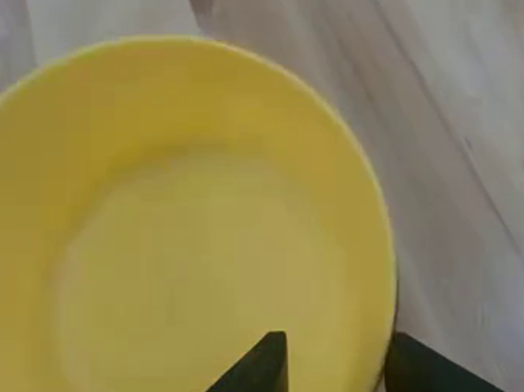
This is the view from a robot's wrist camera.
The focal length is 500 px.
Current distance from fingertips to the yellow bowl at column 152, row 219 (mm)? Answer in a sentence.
The yellow bowl at column 152, row 219 sits 81 mm from the gripper's fingertips.

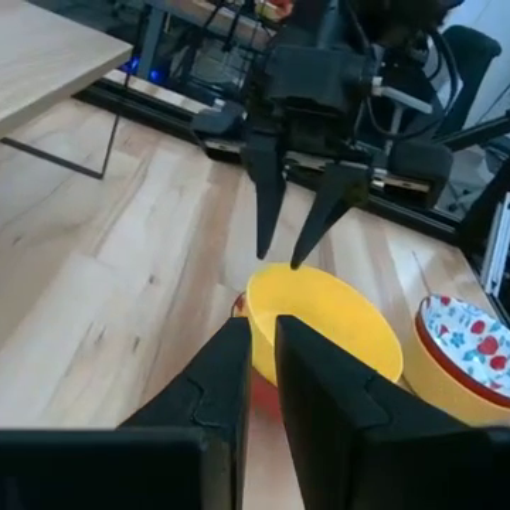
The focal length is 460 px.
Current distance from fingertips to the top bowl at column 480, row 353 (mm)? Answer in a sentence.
The top bowl at column 480, row 353 sits 418 mm from the gripper's fingertips.

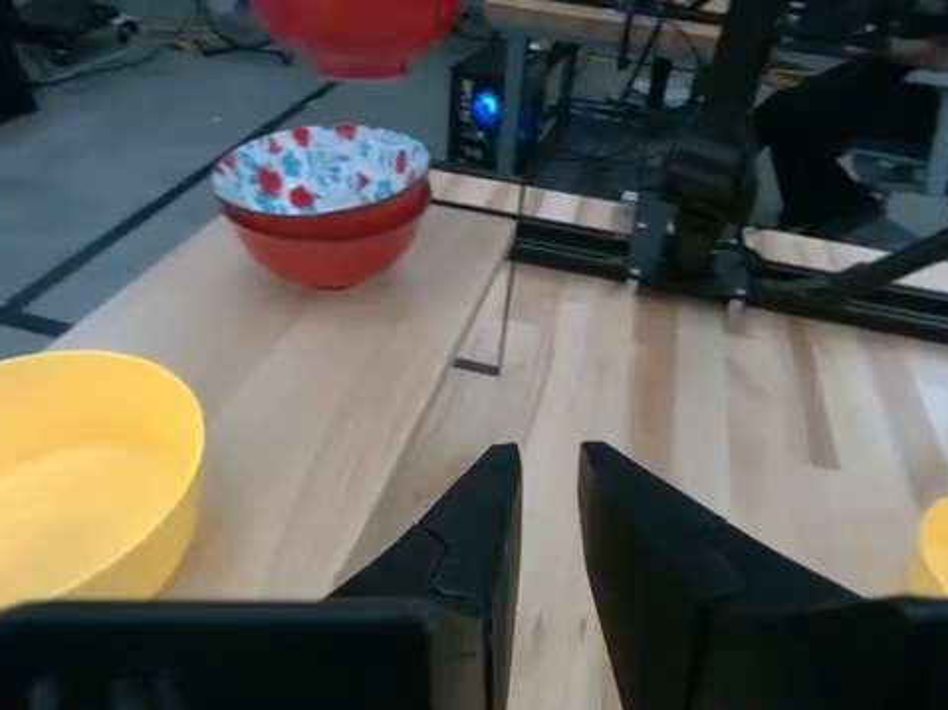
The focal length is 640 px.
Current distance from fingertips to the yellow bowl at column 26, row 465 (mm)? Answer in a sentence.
The yellow bowl at column 26, row 465 sits 246 mm from the gripper's fingertips.

